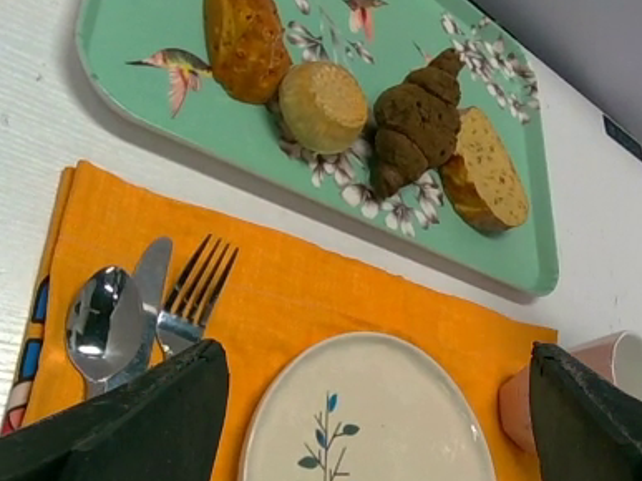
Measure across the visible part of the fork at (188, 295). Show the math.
Actual size: about 2.4 cm
Edge pixels: (171, 288), (212, 306)
Size in pixels = sqrt((212 - 171)^2 + (306 - 288)^2) = 45 px
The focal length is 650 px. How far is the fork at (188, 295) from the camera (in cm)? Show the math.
Distance = focal length * actual size / size in pixels = 650 * 2.4 / 45 = 34.7 cm
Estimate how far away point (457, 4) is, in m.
0.661
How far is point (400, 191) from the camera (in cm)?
51.5
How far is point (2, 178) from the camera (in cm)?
31.2
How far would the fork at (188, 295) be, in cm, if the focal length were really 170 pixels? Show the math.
Distance = focal length * actual size / size in pixels = 170 * 2.4 / 45 = 9.1 cm
